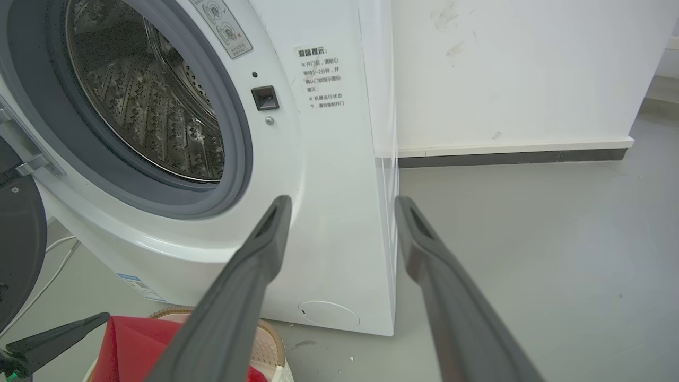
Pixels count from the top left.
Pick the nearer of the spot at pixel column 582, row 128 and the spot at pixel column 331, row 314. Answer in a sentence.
The spot at pixel column 331, row 314 is closer to the camera.

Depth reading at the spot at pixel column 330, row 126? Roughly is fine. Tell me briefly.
236mm from the camera.

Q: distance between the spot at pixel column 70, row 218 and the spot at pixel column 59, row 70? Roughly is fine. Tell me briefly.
Looks like 261mm.

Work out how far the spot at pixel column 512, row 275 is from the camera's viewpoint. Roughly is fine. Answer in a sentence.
The depth is 570mm.

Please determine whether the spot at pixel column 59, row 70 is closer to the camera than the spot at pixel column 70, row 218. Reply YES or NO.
YES

